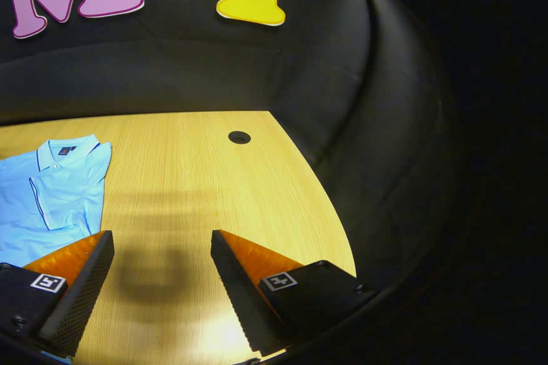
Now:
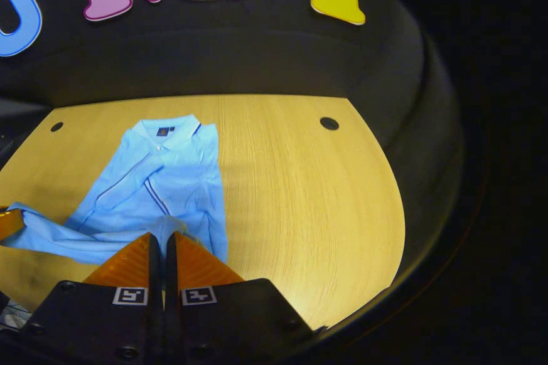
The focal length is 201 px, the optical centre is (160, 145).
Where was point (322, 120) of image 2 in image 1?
[232, 134]
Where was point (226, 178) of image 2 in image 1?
[109, 194]
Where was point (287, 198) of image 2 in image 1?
[171, 216]
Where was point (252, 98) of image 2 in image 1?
[159, 116]
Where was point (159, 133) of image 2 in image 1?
[61, 152]
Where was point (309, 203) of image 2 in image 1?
[199, 222]
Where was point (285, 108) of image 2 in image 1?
[193, 123]
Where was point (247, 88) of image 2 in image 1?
[154, 105]
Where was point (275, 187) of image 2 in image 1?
[159, 204]
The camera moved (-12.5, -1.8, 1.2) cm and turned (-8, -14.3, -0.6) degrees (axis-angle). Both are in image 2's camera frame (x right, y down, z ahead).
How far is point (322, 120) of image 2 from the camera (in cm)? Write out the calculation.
Same point in image 1: (232, 134)
Lens distortion: too large to triangulate
Depth ≈ 38.6 cm
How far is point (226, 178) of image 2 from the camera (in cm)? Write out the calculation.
Same point in image 1: (109, 194)
Lens distortion: too large to triangulate
Depth ≈ 35.3 cm
